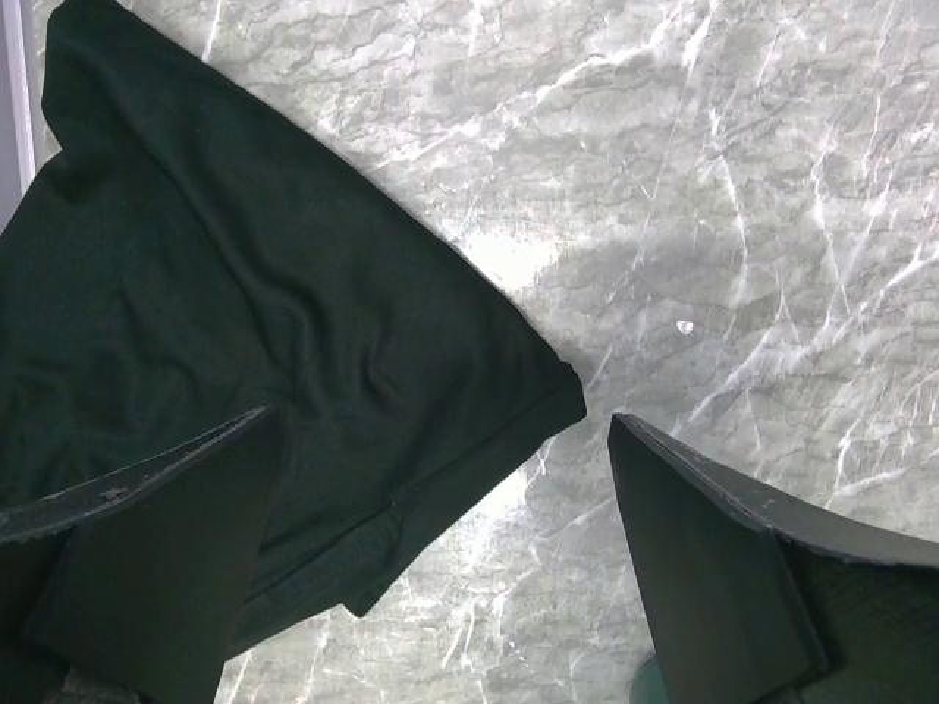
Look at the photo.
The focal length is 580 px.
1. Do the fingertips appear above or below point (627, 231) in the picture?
below
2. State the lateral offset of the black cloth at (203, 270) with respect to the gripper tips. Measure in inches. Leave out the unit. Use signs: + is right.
-4.7
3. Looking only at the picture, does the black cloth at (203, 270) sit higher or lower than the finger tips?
higher
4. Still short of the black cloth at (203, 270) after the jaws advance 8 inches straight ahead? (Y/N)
N
